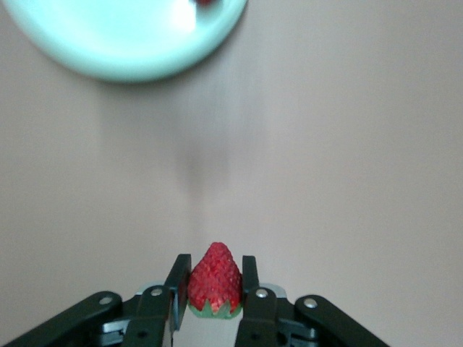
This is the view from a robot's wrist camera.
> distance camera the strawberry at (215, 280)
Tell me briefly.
133mm.
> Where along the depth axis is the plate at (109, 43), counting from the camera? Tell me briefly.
It's 227mm away.
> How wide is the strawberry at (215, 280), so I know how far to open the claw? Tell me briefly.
26mm
